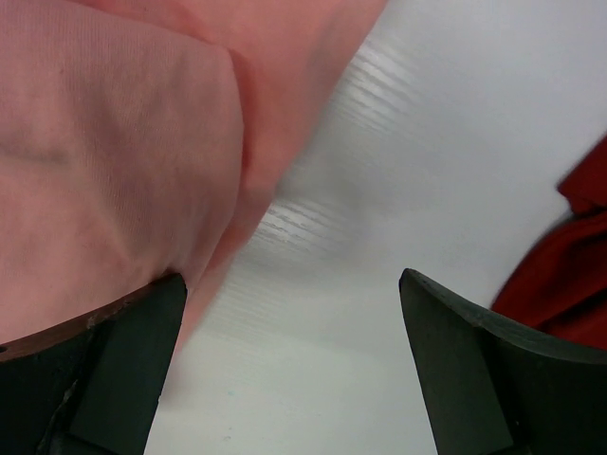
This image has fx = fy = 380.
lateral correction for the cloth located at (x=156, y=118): left: 4 cm
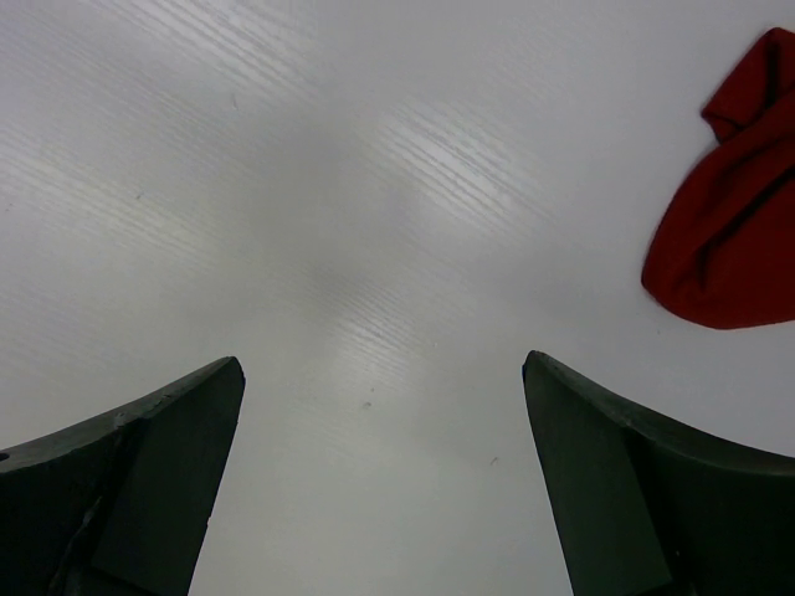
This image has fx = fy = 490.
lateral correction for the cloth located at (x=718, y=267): right: 17 cm
